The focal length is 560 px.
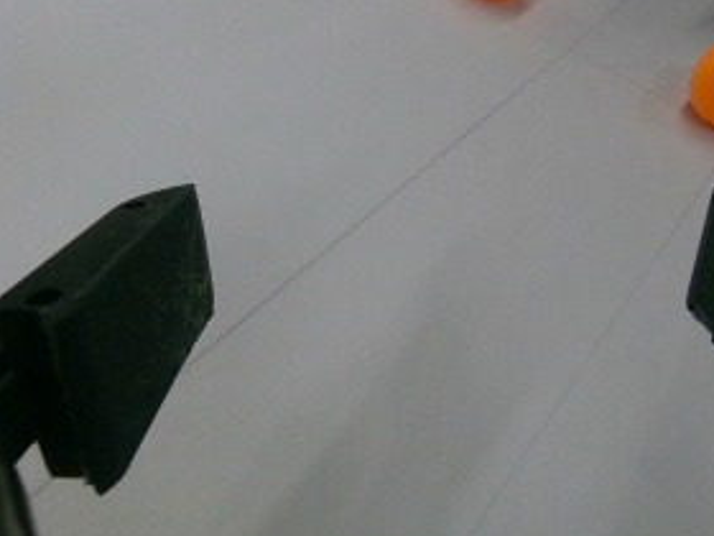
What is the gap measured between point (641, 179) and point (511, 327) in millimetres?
99

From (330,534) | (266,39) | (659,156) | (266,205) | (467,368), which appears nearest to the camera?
(330,534)

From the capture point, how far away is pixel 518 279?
0.191 meters

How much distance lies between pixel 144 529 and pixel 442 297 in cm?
10.7

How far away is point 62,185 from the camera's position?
0.683 feet

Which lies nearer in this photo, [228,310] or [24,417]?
[24,417]

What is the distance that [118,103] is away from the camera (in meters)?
0.234

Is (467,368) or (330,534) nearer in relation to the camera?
(330,534)

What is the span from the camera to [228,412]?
16.2cm

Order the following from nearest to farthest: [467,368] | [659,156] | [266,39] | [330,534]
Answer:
[330,534] → [467,368] → [659,156] → [266,39]

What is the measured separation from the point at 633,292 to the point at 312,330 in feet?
0.374

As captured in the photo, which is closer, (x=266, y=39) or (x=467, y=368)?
(x=467, y=368)

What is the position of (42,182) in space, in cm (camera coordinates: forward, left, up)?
(20.8, 11.1, 3.1)

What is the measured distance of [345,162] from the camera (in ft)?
0.724

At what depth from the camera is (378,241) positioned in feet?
0.651

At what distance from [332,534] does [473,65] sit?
0.213 metres

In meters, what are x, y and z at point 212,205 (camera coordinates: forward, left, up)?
(0.205, 0.051, 0.023)

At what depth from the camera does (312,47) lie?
263mm

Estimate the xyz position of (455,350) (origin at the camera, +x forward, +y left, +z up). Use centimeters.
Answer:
(17.5, -3.2, -2.6)

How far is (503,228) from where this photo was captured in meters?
0.204

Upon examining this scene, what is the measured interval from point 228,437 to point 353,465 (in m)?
0.035

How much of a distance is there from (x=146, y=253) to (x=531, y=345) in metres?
0.132

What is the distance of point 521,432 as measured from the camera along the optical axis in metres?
0.160
